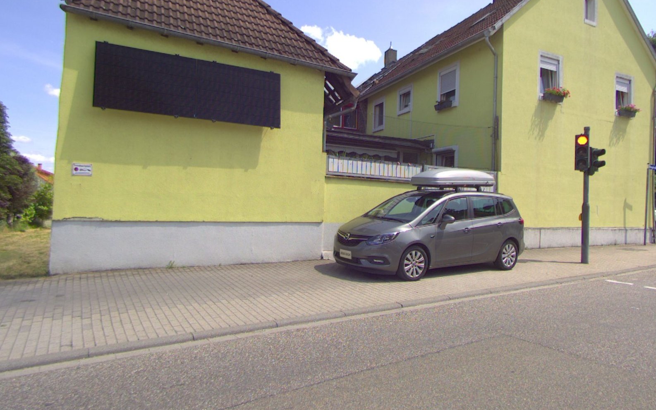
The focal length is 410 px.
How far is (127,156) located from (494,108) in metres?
9.94

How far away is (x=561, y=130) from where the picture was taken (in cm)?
1323

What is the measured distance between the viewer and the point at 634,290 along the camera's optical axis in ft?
23.5

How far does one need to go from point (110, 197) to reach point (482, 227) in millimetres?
7185

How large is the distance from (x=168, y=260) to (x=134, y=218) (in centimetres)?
99

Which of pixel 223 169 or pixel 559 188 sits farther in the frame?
pixel 559 188

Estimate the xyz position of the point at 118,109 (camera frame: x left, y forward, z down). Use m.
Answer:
(3.78, 7.19, -1.66)

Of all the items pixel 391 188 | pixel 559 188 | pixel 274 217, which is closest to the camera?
pixel 274 217

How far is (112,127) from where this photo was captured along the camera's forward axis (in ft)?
23.4

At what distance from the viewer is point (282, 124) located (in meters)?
8.66

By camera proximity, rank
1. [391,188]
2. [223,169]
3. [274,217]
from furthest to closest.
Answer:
[391,188] → [274,217] → [223,169]

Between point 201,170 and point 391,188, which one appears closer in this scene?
point 201,170

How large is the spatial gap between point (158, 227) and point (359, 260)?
382 centimetres

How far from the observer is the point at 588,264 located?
9788mm

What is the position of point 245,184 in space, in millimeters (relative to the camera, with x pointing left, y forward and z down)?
(1700, 8330, -402)

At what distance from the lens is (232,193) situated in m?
8.23

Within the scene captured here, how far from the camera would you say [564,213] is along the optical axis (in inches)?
529

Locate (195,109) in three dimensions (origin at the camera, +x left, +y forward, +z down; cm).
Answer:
(254, 765, -174)

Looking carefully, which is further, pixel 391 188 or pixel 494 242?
pixel 391 188

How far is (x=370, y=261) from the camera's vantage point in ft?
23.7

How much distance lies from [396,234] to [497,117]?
6.62 m

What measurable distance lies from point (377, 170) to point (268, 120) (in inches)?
120

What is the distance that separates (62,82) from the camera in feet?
22.1
